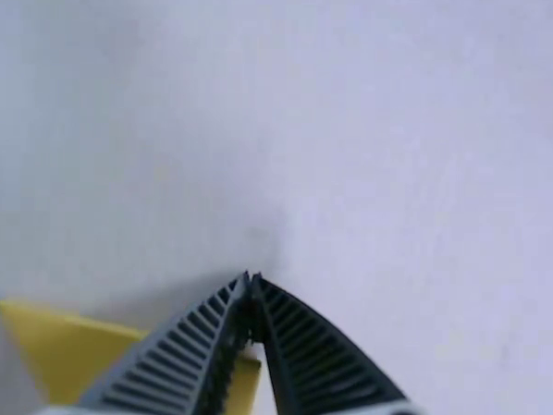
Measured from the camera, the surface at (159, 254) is 5.2 inches away.
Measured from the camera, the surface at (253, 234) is 5.3 inches away.
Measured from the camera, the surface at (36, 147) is 5.0 inches away.
